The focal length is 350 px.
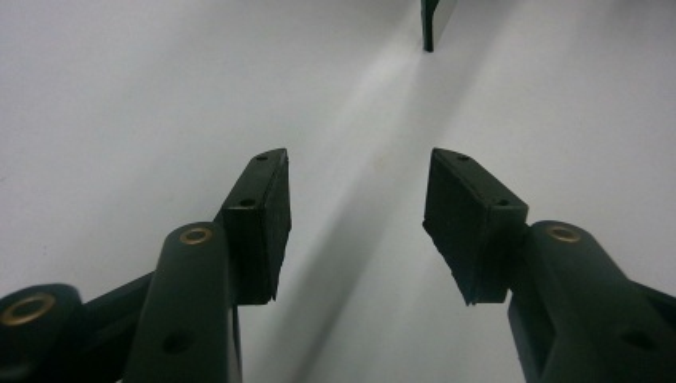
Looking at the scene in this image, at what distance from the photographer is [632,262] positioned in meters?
0.15

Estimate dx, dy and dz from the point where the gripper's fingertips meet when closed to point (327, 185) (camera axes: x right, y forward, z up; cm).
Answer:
(-0.9, 4.3, -0.2)

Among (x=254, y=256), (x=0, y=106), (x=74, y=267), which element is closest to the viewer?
(x=254, y=256)

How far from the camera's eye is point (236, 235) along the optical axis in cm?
7.8

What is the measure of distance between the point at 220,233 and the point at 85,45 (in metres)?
0.15

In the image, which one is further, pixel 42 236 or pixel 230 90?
pixel 230 90

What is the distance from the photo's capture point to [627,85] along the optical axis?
0.20 metres

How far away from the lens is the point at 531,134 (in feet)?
0.58

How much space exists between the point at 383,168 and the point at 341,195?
24 mm

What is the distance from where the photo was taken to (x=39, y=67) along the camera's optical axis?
15.4 cm

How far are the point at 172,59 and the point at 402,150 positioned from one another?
0.12 m

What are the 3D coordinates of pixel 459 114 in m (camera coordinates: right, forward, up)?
(0.062, 0.175, 0.039)

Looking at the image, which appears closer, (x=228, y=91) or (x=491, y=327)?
(x=491, y=327)

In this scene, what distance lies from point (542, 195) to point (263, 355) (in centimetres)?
14.1

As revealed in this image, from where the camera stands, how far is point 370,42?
0.19 metres

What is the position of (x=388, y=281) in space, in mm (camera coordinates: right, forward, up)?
(20, 138, -36)

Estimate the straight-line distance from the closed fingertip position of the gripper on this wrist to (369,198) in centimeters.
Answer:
4.5

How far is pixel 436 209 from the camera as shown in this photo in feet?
0.30

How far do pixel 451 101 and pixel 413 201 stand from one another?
0.06 m

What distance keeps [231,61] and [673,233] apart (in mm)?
228

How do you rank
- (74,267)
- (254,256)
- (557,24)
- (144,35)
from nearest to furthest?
(254,256) → (74,267) → (144,35) → (557,24)

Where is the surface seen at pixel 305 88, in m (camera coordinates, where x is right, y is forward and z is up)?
(-0.016, 0.169, 0.050)

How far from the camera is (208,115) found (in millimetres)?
156

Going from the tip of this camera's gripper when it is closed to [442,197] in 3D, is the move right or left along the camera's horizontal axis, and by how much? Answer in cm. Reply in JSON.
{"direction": "right", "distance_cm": 2.2}

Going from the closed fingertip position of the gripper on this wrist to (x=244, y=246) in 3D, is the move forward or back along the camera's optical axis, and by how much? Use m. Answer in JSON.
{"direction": "back", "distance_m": 0.029}

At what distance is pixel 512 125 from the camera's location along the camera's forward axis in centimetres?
17.7

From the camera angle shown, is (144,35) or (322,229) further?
(144,35)
